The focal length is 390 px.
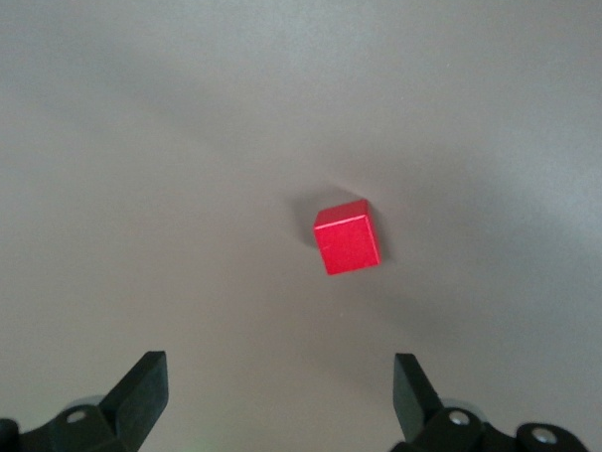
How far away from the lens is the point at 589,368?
387 mm

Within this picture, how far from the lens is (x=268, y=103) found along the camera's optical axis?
13.87 inches

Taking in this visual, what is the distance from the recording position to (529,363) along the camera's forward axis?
1.298ft

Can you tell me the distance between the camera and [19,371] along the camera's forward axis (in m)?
0.521

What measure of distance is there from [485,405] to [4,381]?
629mm

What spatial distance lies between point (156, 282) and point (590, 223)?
1.444ft

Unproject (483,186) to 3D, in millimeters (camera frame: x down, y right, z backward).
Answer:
(-36, 165, -345)

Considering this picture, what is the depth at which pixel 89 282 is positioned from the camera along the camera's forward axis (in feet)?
1.480

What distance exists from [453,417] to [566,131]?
0.312 meters

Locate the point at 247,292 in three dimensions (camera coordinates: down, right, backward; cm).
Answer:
(7.3, -5.8, -42.1)

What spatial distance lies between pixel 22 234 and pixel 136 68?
0.245 metres

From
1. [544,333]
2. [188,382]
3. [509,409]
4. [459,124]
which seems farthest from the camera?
[188,382]

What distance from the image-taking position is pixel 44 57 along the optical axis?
37.1cm

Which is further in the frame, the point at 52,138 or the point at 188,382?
the point at 188,382

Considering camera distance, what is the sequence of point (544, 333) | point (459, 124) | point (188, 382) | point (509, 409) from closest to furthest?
point (459, 124) < point (544, 333) < point (509, 409) < point (188, 382)

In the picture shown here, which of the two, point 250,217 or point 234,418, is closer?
point 250,217

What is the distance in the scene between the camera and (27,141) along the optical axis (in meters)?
0.403

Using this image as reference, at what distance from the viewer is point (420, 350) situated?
411mm

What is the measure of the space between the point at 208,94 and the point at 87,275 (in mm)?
259

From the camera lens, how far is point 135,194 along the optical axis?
1.324ft

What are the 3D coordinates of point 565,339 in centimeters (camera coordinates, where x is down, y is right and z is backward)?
(11.5, 26.8, -38.1)

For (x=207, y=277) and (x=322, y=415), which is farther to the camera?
(x=322, y=415)
